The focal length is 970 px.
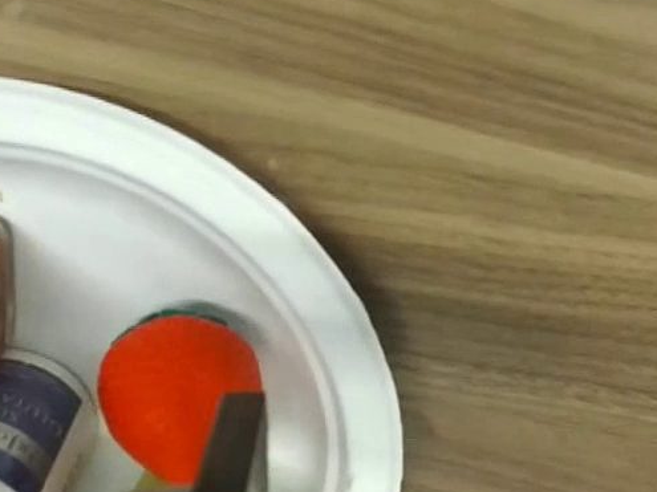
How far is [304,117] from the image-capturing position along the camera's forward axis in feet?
0.84

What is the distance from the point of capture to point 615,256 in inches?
10.56

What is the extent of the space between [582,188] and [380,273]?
6.0 cm

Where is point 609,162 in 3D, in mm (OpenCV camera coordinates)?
(74, -22, 257)

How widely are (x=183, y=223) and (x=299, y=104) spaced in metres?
0.04

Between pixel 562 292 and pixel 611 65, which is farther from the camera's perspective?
pixel 562 292

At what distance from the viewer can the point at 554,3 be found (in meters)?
0.24

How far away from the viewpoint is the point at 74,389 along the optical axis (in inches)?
11.25

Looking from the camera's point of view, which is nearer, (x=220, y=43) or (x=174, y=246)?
(x=220, y=43)

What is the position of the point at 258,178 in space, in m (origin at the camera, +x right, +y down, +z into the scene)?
(-0.019, -0.018, 0.263)

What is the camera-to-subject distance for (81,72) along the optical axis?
0.25 m

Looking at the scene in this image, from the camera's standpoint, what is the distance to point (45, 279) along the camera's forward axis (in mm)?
278

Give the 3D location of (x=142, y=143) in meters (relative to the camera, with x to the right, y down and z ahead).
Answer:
(-0.045, -0.025, 0.241)

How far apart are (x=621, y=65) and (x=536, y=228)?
4.8 cm

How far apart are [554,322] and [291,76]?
102 millimetres

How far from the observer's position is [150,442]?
0.25m

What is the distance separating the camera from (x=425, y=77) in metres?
0.25

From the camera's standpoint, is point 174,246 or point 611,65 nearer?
point 611,65

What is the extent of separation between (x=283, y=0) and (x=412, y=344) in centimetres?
10.3

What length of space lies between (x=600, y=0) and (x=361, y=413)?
4.91 inches

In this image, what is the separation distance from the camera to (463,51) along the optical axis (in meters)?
0.25
